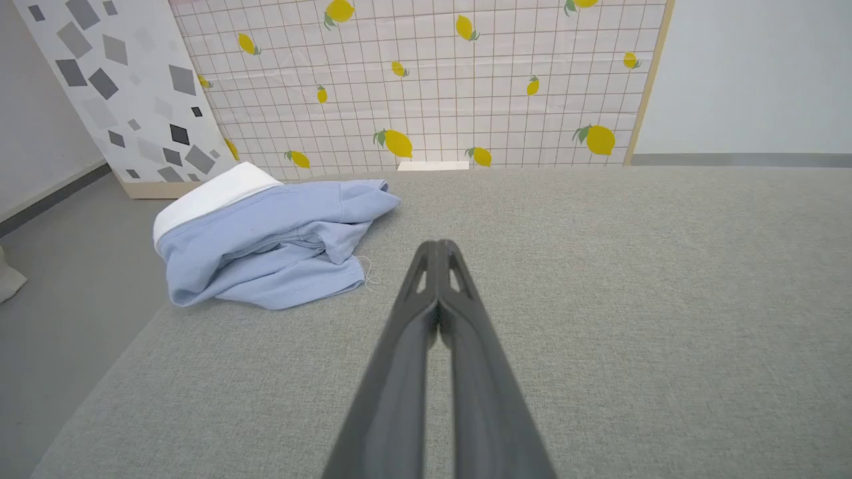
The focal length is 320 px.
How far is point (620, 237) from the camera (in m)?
0.323
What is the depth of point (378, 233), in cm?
36.5
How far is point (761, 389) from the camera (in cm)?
20.0
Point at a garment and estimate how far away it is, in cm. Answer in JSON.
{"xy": [261, 251], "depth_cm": 30.8}
